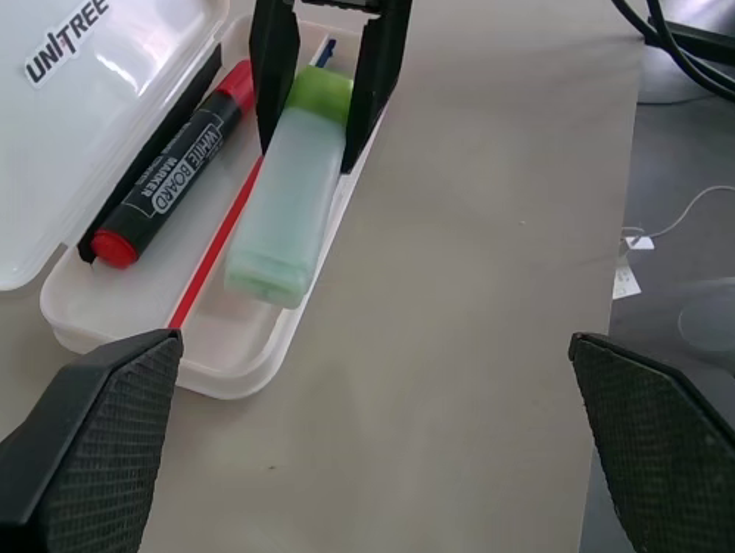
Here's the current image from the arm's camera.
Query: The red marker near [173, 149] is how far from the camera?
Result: That's 9.2 inches.
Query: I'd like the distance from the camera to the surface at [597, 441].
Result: The camera is 3.9 inches from the surface at [597, 441].
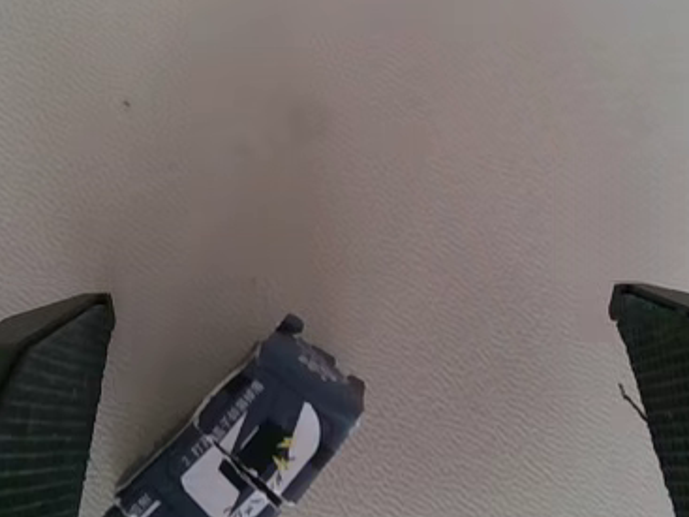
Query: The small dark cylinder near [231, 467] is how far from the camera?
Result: That's 3.6 inches.
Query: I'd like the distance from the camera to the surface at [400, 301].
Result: The camera is 4.5 inches from the surface at [400, 301].
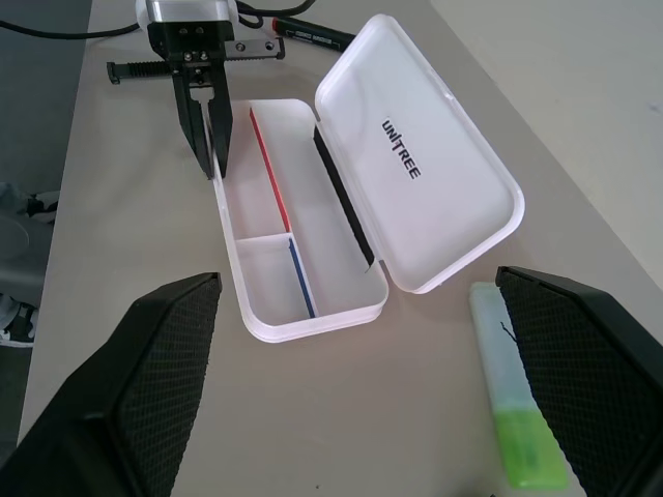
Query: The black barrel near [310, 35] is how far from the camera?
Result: That's 16.9 inches.
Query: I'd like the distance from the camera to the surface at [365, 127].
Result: The camera is 11.6 inches from the surface at [365, 127].
